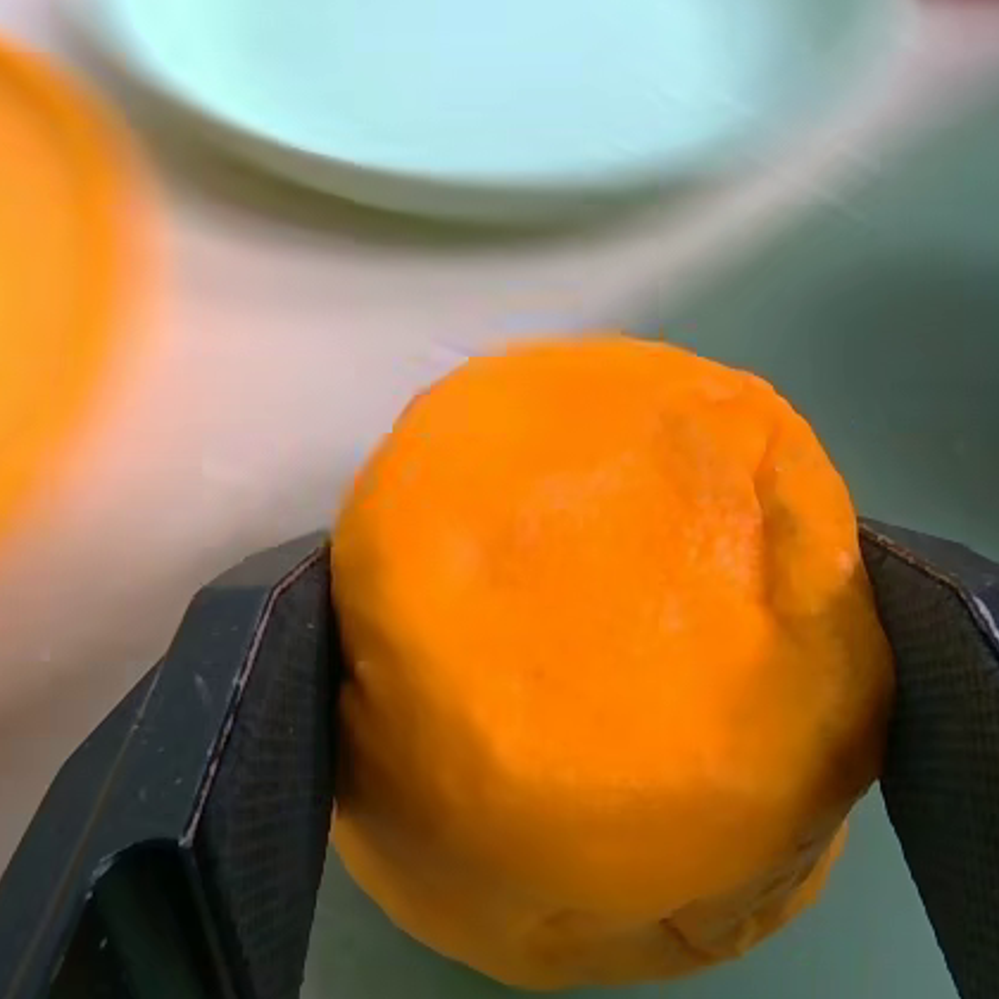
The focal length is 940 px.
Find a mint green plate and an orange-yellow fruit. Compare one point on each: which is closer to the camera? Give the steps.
Mint green plate: pixel (286, 20), depth ≈ 23.9 cm
Orange-yellow fruit: pixel (614, 707), depth ≈ 7.9 cm
Comparison: 7.9 < 23.9
Closer: orange-yellow fruit
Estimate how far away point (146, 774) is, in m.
0.063
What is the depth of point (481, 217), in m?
0.187
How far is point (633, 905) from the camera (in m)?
0.077
